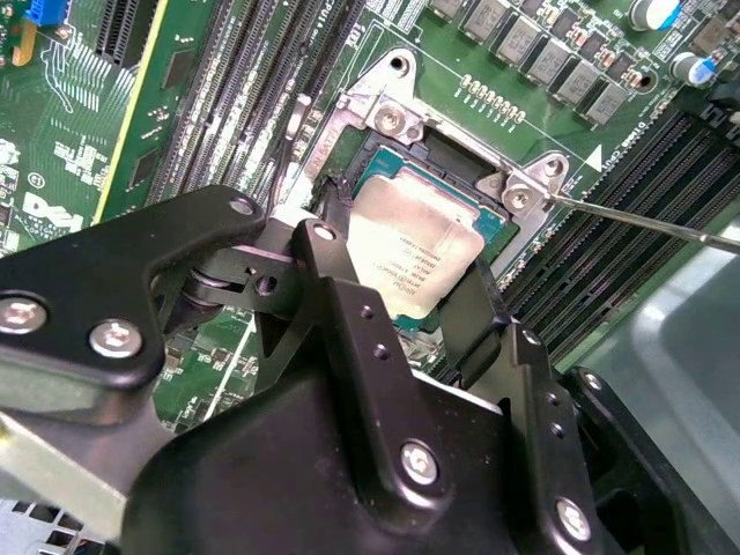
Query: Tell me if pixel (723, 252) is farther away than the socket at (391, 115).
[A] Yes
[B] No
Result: A
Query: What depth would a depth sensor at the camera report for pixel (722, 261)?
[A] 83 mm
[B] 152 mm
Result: B
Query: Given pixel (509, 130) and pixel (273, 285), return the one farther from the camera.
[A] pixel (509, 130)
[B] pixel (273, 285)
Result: A
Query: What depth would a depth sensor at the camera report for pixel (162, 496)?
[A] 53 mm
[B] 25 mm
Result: A
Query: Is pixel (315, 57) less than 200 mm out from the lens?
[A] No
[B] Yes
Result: B
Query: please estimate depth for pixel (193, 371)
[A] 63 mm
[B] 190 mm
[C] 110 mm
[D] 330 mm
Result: B
